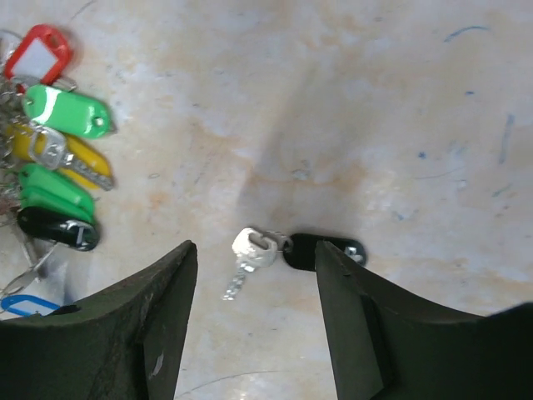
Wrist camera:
* **the dark key at pixel <43, 224> size along longest axis:** 5.0 cm.
